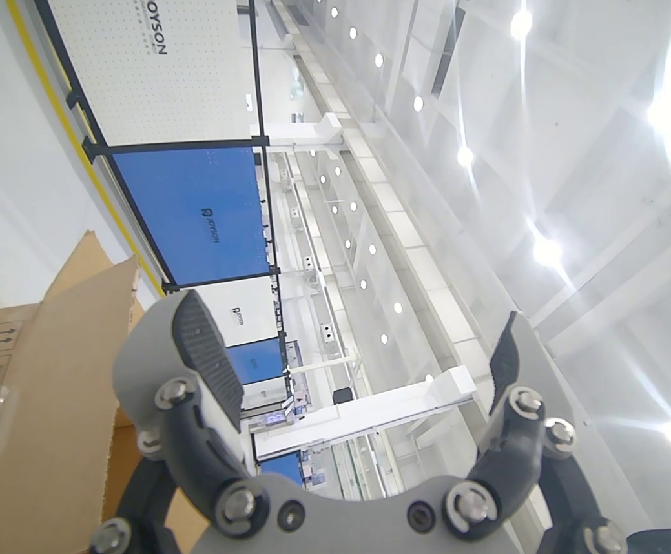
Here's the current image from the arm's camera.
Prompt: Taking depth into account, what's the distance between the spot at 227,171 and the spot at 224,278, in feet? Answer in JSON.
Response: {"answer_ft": 4.0}

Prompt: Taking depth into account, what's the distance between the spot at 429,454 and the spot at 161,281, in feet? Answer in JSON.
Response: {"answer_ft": 20.7}

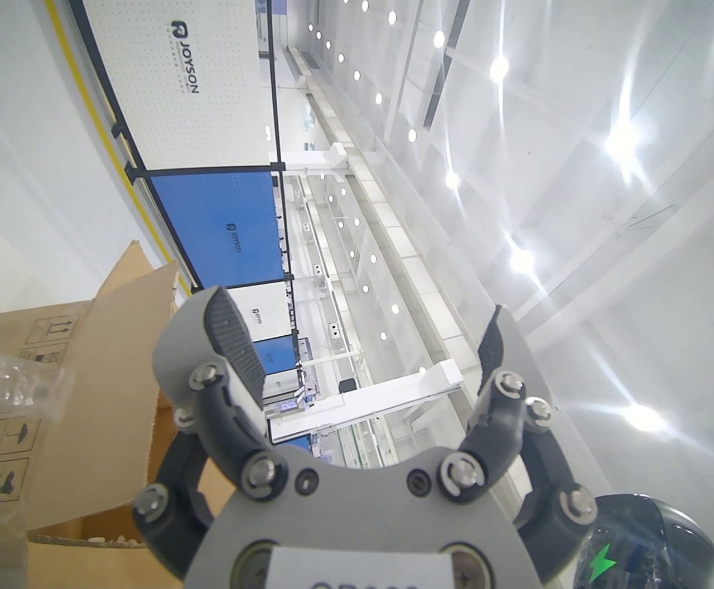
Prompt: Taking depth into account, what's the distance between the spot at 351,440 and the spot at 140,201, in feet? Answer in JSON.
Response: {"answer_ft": 23.5}

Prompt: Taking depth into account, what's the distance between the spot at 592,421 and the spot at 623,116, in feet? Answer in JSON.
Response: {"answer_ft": 13.8}

